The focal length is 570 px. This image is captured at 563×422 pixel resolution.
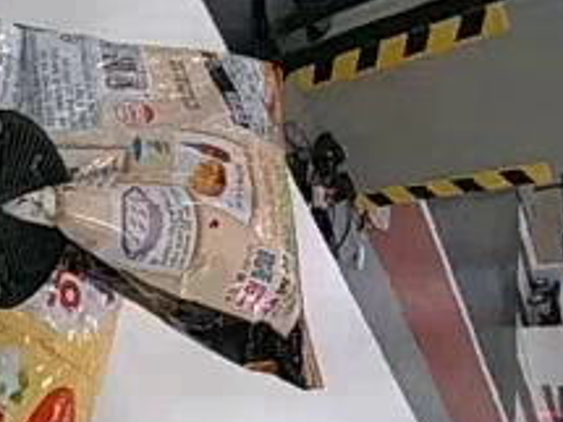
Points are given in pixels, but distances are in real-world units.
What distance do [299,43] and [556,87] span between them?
960mm

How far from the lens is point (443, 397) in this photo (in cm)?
349.1

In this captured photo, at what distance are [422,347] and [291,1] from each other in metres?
2.03

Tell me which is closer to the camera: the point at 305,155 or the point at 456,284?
the point at 305,155

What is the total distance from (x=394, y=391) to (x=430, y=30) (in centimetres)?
159.5

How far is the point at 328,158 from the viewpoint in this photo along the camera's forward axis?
2.33 metres

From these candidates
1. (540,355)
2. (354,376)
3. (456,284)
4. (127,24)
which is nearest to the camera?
(127,24)

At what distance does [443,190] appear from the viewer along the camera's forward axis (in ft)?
7.90

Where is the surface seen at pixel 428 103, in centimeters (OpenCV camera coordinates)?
(56.0, -41.4, 223.0)

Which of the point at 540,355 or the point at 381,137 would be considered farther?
the point at 540,355

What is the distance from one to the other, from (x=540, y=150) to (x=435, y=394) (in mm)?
1698

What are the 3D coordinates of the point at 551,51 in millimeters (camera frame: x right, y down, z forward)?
(915, -546, 1991)

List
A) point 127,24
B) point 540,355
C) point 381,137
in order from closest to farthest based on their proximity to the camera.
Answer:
1. point 127,24
2. point 381,137
3. point 540,355

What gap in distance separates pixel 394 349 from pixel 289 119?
1.30 metres

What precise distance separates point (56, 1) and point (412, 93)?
6.570 feet

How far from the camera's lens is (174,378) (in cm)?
43.8

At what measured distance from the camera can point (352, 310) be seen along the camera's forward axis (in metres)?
0.71

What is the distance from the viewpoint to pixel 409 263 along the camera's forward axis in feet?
10.58

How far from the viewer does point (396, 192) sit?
2493mm

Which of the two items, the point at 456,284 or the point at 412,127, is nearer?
the point at 412,127

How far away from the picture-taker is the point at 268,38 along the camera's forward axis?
215.6 cm

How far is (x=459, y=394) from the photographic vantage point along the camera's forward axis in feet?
12.28

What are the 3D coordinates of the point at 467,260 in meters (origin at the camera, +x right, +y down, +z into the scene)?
(1.419, 0.383, 4.483)
